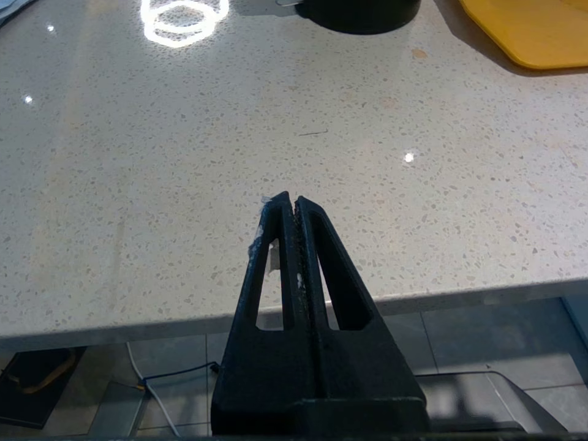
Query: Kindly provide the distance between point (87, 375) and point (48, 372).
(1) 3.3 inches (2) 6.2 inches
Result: 2
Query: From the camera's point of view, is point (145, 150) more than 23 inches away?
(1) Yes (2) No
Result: 2
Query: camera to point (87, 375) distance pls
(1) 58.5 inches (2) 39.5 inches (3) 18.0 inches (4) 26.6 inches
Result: 2
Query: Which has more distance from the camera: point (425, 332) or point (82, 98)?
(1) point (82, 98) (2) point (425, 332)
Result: 2
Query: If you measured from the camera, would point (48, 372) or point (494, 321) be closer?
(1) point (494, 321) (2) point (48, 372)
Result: 2
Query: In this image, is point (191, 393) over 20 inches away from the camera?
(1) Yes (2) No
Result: 1
